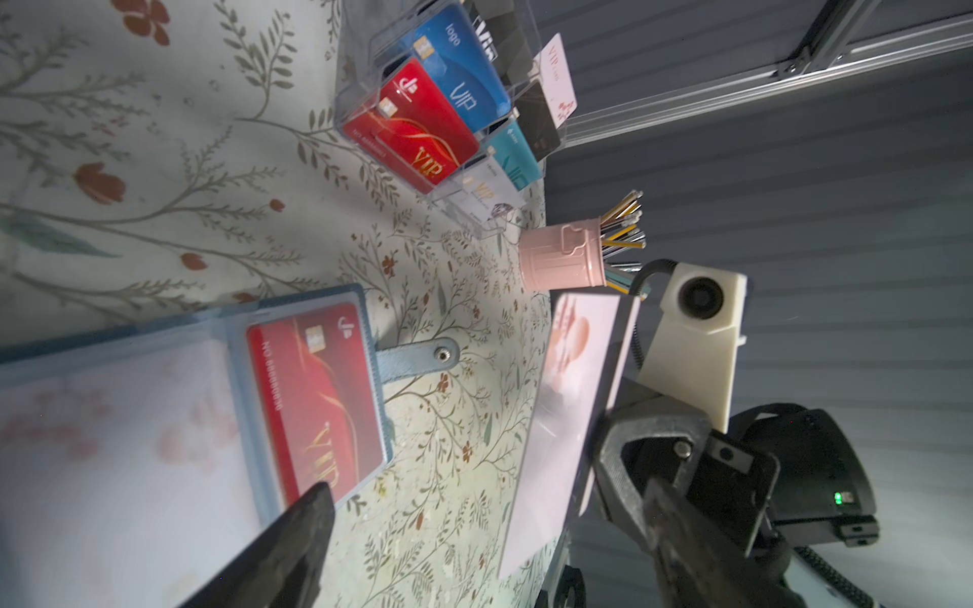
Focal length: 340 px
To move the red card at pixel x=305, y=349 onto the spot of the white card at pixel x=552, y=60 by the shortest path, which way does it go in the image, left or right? right
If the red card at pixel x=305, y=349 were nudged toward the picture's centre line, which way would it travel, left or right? right
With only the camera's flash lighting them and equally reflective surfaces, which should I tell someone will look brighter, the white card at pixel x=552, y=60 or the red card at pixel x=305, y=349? the red card
